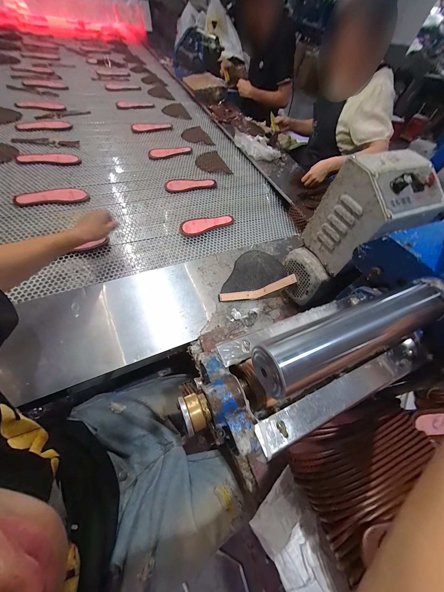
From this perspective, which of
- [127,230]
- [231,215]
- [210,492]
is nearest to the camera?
[210,492]

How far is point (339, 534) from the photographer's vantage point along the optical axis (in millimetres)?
300

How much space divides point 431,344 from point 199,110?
158.2 centimetres

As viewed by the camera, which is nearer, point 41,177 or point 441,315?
point 441,315

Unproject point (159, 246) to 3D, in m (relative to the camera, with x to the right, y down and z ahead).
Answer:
(-0.217, -0.172, 0.749)

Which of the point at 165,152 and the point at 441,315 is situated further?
the point at 165,152

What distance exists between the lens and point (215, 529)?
412mm

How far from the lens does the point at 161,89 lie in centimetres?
147.7

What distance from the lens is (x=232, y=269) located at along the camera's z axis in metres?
0.69

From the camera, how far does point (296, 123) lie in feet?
3.73

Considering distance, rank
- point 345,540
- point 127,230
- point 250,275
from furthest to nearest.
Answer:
1. point 127,230
2. point 250,275
3. point 345,540

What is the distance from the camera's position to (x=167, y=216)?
843mm

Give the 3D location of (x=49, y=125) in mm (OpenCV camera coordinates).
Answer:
(-811, -798, 1007)

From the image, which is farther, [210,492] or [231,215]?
[231,215]

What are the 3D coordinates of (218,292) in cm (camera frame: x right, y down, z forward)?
(-1.0, -1.1, 64.0)

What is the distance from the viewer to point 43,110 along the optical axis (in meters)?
1.09

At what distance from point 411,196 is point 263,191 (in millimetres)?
709

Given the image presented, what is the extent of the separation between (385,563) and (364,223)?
44.6 cm

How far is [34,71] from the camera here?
4.347 ft

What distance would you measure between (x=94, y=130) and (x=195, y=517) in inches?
63.91

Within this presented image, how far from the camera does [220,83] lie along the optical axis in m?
1.34

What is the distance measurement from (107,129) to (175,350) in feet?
4.08

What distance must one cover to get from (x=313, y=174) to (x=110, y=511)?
1.24m
